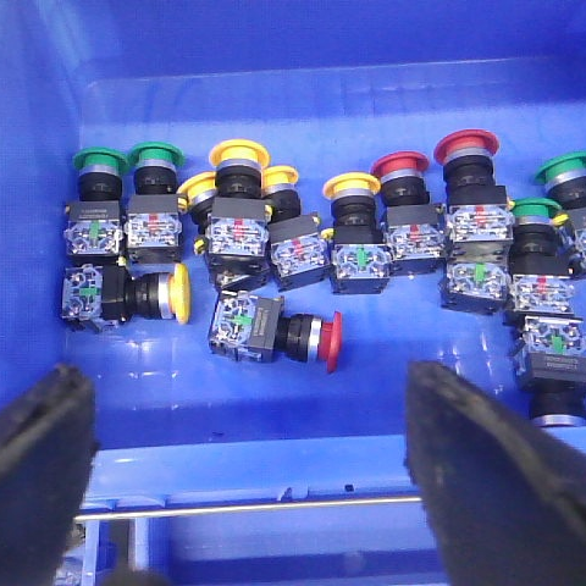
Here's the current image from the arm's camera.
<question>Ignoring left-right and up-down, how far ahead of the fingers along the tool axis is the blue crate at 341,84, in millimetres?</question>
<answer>379</answer>
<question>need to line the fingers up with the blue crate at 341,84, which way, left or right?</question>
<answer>right</answer>
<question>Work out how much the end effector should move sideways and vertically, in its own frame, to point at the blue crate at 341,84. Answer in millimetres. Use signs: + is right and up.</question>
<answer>(80, 41)</answer>
